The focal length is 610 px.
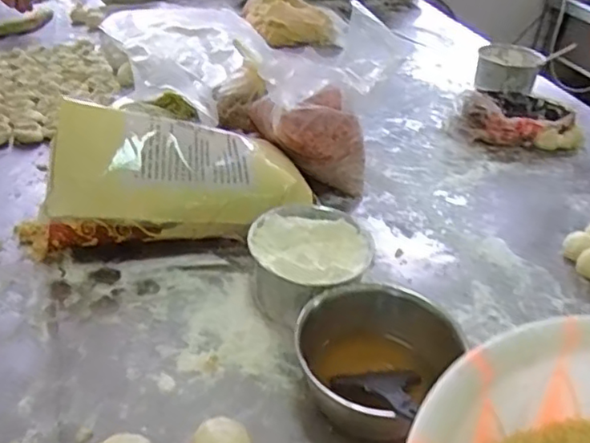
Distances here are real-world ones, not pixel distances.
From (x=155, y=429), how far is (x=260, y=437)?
0.370ft

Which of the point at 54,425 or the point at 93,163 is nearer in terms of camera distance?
the point at 54,425

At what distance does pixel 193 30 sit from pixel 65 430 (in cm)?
94.0

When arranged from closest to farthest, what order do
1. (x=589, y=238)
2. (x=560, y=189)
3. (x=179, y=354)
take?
(x=179, y=354) < (x=589, y=238) < (x=560, y=189)

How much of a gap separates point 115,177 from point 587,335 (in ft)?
1.967

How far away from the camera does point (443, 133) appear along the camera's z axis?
120.6cm

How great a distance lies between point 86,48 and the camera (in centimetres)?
133.4

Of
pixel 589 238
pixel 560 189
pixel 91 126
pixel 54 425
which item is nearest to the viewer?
pixel 54 425

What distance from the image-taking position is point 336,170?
3.169 ft

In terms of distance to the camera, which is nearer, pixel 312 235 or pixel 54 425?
pixel 54 425

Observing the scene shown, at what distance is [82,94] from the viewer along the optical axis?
119.6 centimetres

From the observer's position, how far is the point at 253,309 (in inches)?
30.11

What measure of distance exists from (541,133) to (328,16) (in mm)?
669

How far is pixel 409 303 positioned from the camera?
0.685 meters

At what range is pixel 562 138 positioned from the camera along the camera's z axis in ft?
3.861

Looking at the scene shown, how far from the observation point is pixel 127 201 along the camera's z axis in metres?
0.828

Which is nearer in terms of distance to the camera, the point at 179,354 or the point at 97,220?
the point at 179,354

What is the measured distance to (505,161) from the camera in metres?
1.137

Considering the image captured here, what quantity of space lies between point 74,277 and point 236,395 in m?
0.286

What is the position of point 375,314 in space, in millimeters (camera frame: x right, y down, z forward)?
(92, 105, 693)

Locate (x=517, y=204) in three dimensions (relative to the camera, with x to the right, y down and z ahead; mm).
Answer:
(378, -29, 1033)

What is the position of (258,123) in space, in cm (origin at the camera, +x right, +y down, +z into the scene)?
(-6.3, -16.8, 105.0)

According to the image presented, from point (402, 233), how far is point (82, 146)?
1.574 ft
